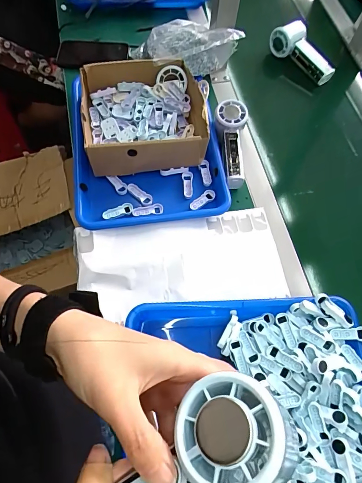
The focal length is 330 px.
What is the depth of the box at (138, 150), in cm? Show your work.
Endpoints: (80, 116), (208, 116)
Real span ≈ 22.6 cm
Span in the image = 208 − 80 = 128 px
Distance from the camera = focal length × real span ÷ span in the image = 330 × 22.6 ÷ 128 = 58.3 cm
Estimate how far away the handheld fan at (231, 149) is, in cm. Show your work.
Endpoints: (231, 99), (231, 189)
Real span ≈ 16.0 cm
Span in the image = 189 − 99 = 90 px
Distance from the camera = focal length × real span ÷ span in the image = 330 × 16.0 ÷ 90 = 58.7 cm
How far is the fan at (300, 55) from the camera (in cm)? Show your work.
Endpoints: (279, 26), (319, 86)
Real span ≈ 15.2 cm
Span in the image = √((319 − 279)² + (86 − 26)²) = 72 px
Distance from the camera = focal length × real span ÷ span in the image = 330 × 15.2 ÷ 72 = 69.7 cm
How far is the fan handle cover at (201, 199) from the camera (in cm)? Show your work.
Endpoints: (191, 210), (214, 191)
Real span ≈ 5.1 cm
Span in the image = √((214 − 191)² + (210 − 191)²) = 30 px
Distance from the camera = focal length × real span ÷ span in the image = 330 × 5.1 ÷ 30 = 56.1 cm
